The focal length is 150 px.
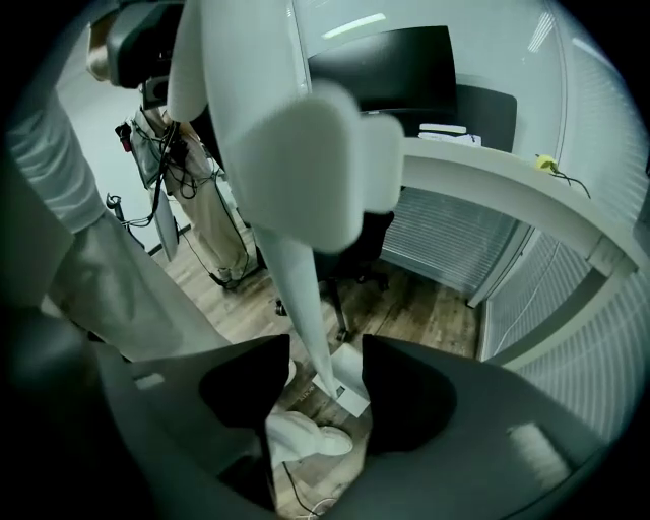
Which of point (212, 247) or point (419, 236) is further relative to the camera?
point (212, 247)

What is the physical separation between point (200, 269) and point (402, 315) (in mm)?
1719

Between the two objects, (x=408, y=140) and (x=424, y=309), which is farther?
(x=424, y=309)

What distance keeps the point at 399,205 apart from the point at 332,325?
0.776 m

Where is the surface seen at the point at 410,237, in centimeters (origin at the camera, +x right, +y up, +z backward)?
(53.5, 15.3, -87.5)

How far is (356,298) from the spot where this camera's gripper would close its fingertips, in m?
0.799

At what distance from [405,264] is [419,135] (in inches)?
30.18

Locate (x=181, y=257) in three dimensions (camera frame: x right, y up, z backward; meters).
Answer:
(-1.766, 0.054, -1.487)

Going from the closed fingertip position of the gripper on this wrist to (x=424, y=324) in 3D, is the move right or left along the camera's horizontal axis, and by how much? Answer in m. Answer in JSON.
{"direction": "right", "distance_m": 0.529}

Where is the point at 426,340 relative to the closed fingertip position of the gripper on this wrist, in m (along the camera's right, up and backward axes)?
(0.510, -0.339, -0.525)

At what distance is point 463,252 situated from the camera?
27.27 inches

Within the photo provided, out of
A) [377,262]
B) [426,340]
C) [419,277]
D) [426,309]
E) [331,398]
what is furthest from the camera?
[377,262]

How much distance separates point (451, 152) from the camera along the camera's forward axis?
0.414ft

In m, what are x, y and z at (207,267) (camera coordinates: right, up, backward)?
(-1.120, -0.056, -1.265)

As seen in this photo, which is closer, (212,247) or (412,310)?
(412,310)

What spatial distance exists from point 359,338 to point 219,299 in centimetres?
97.9

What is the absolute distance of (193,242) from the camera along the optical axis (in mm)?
1714

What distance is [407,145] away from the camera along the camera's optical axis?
15.5 cm

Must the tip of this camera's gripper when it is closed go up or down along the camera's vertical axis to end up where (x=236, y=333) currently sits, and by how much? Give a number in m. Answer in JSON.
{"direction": "down", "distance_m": 0.366}

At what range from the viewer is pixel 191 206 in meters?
0.809

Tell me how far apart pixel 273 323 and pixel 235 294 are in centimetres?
42.1

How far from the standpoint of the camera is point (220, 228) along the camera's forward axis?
95.6 cm

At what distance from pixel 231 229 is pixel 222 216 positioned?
104 millimetres

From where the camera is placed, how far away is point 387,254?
1.035 metres

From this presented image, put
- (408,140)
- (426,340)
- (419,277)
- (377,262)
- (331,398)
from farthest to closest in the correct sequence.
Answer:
1. (377,262)
2. (419,277)
3. (426,340)
4. (331,398)
5. (408,140)

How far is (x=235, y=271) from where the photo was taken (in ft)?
3.585

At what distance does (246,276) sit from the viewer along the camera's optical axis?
3.685 feet
